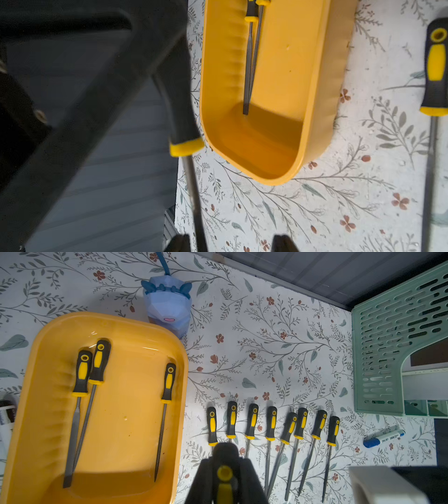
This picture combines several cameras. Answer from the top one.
Question: sideways move needed to align with the storage box at x=307, y=59 (centimetres)?
Answer: 7.8 cm to the right

Question: gripper pushed 10 cm where it points... still short of the storage box at x=307, y=59?
Answer: yes

Question: Homework: in the wrist camera image, how far above or below the gripper axis is the storage box at x=307, y=59 (centimetres)?
Answer: 2.2 cm up

